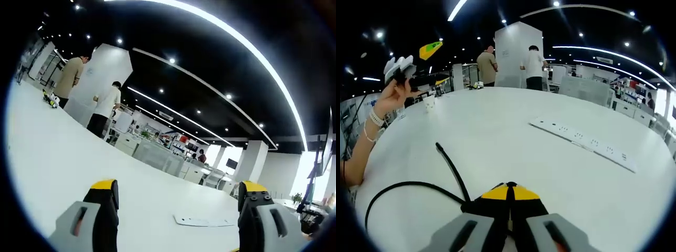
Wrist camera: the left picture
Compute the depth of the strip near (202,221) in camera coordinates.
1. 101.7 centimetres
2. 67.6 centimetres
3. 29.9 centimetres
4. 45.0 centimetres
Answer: 3
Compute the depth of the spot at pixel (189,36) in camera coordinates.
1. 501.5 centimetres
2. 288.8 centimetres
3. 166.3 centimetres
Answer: 3
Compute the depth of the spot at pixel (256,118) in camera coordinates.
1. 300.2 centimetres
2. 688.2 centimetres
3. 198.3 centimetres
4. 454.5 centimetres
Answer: 1
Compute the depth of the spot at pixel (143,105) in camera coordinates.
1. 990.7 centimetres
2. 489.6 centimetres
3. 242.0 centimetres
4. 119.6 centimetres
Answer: 2
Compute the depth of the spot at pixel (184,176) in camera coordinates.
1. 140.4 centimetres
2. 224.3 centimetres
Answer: 2
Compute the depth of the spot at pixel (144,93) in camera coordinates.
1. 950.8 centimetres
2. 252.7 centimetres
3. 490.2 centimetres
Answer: 3
